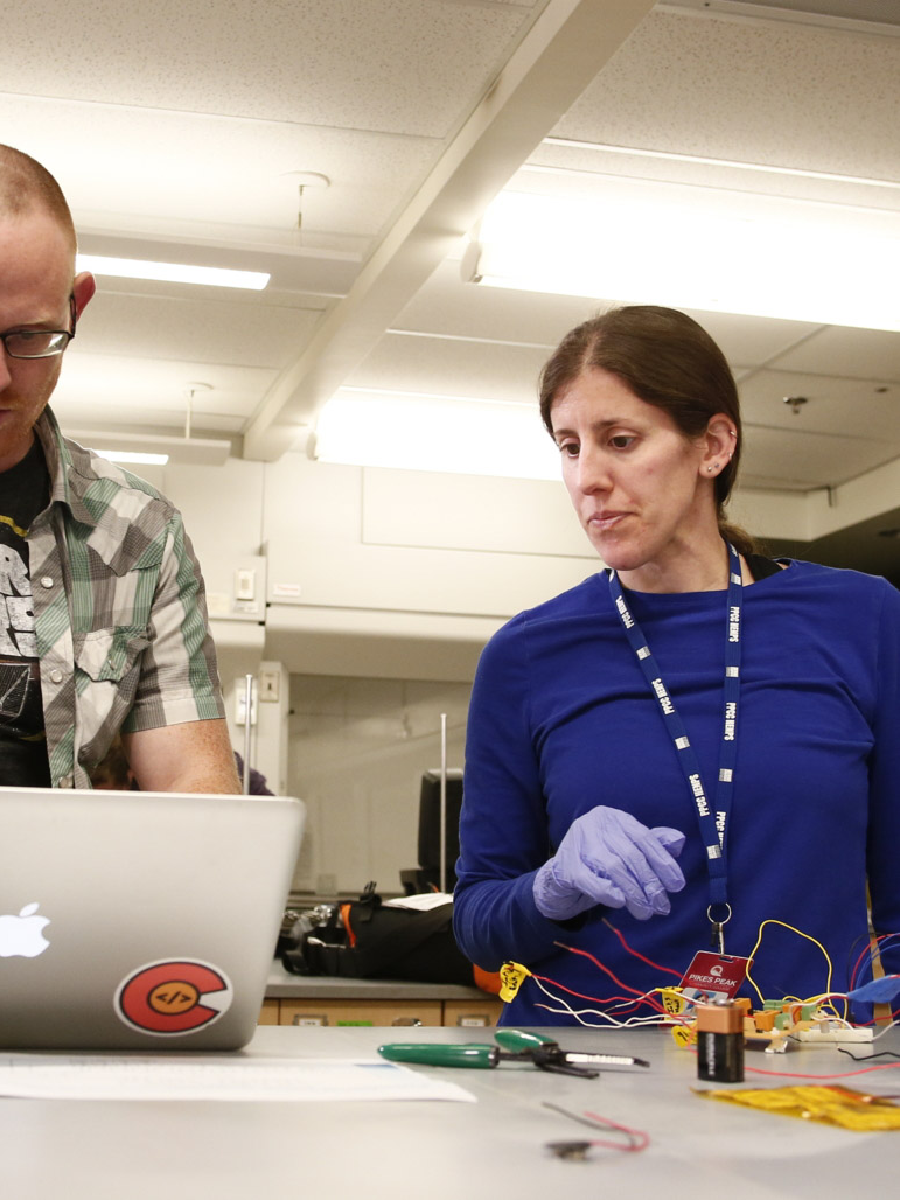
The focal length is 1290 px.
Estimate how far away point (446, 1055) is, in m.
0.837
